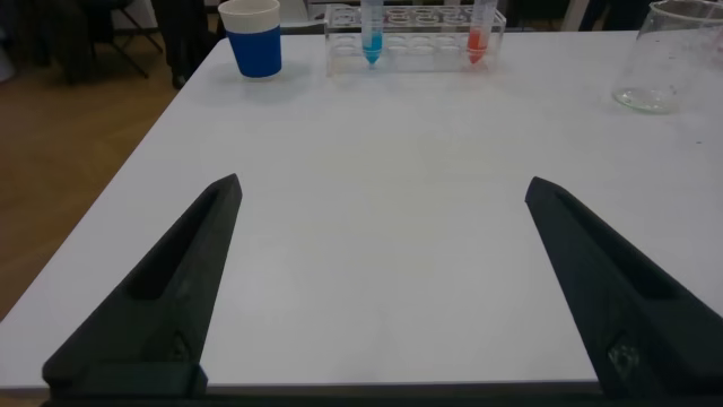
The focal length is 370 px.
Ranking the bare white table at <374, 171> and pixel <357, 100> by depth, the farther comes out as pixel <357, 100>.
Pixel <393, 357> is at a depth of 225mm.
As far as I can tell, pixel <517, 322> is 240mm from the camera.
In camera coordinates, pixel <28, 234> has a depth of 1277mm.
